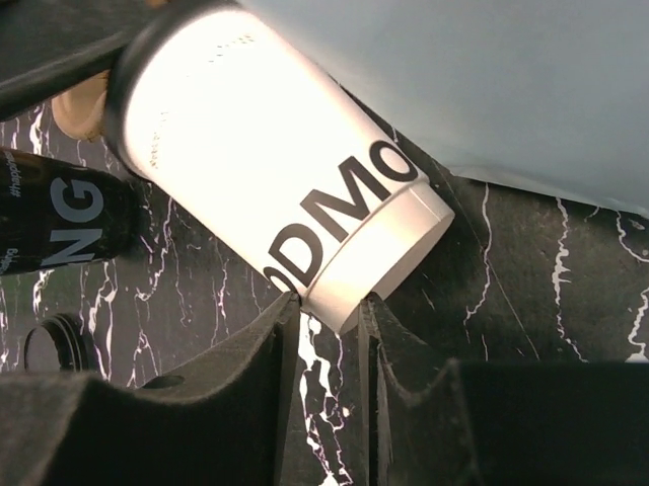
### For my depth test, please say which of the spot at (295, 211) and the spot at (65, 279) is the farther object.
the spot at (65, 279)

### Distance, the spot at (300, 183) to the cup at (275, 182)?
0.3 inches

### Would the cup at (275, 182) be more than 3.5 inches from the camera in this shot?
yes

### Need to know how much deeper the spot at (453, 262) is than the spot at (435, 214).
1.2 inches

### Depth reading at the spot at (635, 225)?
5.4 inches

